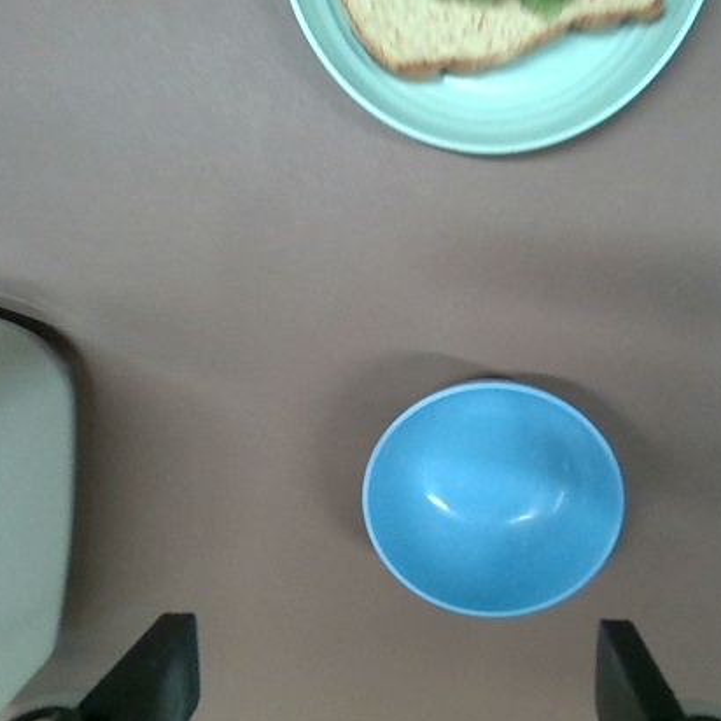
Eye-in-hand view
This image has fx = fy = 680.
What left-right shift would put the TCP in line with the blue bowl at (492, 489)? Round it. 0.04 metres right.
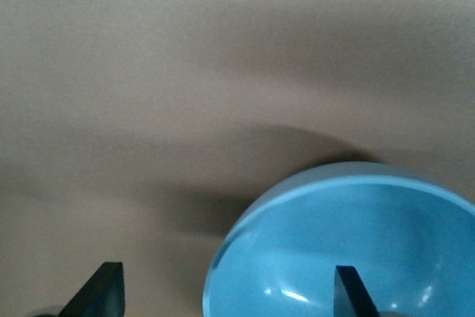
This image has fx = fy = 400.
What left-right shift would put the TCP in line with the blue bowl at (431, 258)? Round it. 0.10 metres right.
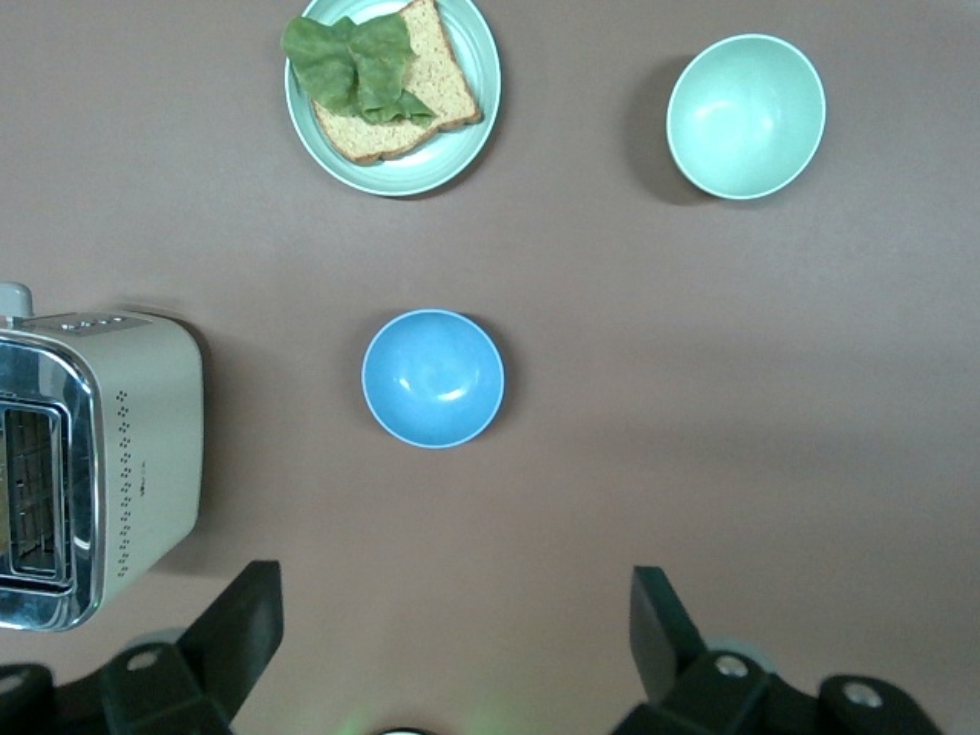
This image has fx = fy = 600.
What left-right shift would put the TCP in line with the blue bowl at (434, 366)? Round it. 0.05 metres left.
